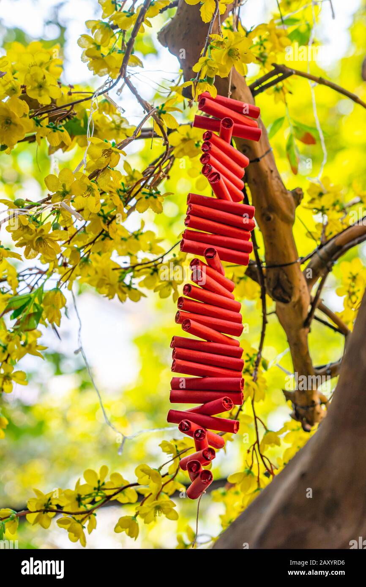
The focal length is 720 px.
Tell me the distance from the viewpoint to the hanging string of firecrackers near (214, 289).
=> 51.4 cm.
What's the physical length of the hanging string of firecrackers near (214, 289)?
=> 28.5 cm.
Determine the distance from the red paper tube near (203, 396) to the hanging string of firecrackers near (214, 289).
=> 7.7 cm.
